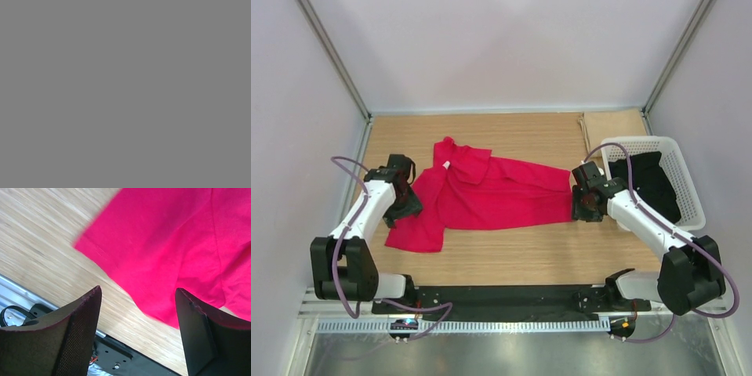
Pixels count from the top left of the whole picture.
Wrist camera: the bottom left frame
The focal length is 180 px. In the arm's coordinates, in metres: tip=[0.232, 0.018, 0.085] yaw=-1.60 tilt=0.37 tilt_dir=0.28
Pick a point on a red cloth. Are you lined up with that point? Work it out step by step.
Red cloth: at (179, 228)
Where the gripper would land: (147, 254)
Gap right in the image ≈ 0.035 m
Gap up in the image ≈ 0.033 m
Image right, in the arm's axes = (cos(yaw), sin(yaw)) = (cos(-1.60), sin(-1.60)) = (-0.029, -1.000)
Image up, in the arm's axes = (-sin(yaw), cos(yaw)) = (1.000, -0.029)
Move = gap right · image right + gap up · image up = 0.035 · (-0.029, -1.000) + 0.033 · (1.000, -0.029) = (0.032, -0.036) m
Goal = tip + move = (0.232, 0.018) + (0.032, -0.036) = (0.264, -0.018) m
Length of the move = √(0.032² + (-0.036)²) = 0.048 m
Lined up (within 0.02 m)? 0.048 ≥ 0.02, so no
